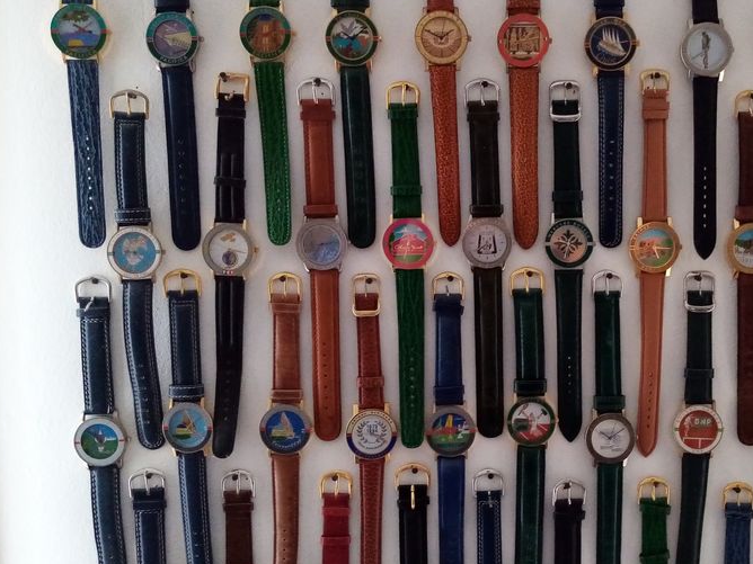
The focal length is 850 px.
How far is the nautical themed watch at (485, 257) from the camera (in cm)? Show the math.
Opposite edges: (473, 81), (501, 433)
Real size ≈ 23.6 cm
Size in the image = √((501 − 473)² + (433 − 81)²) = 353 px
Depth = focal length × real size ÷ size in the image = 850 × 23.6 ÷ 353 = 56.8 cm
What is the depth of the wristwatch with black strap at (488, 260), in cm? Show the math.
Opposite edges: (486, 79), (484, 436)
Real size ≈ 23.8 cm
Size in the image = √((486 − 484)² + (436 − 79)²) = 357 px
Depth = focal length × real size ÷ size in the image = 850 × 23.8 ÷ 357 = 56.7 cm
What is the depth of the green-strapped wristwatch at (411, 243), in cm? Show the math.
Opposite edges: (409, 83), (409, 448)
Real size ≈ 24.0 cm
Size in the image = 448 − 83 = 365 px
Depth = focal length × real size ÷ size in the image = 850 × 24.0 ÷ 365 = 55.9 cm
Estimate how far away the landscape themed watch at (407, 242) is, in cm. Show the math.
Opposite edges: (409, 83), (407, 446)
Real size ≈ 23.8 cm
Size in the image = √((409 − 407)² + (446 − 83)²) = 363 px
Depth = focal length × real size ÷ size in the image = 850 × 23.8 ÷ 363 = 55.7 cm
